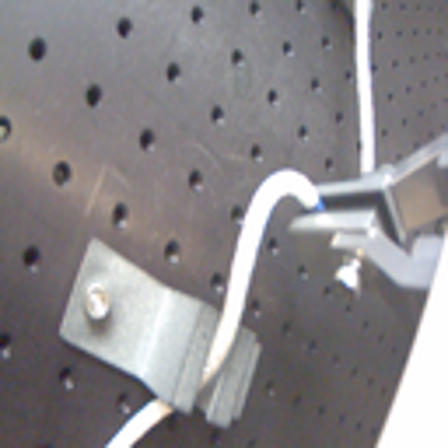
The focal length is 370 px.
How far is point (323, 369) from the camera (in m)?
0.203
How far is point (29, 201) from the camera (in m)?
0.112
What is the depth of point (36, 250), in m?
0.118
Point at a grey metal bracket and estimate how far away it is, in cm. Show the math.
Location: (120, 316)
Edge pixels: (76, 289), (245, 388)
Apparent size = √((245 − 76)² + (388 − 289)²) = 196 px
Actual size ≈ 6.6 cm
Depth = focal length × actual size / apparent size = 370 × 6.6 / 196 = 12.5 cm
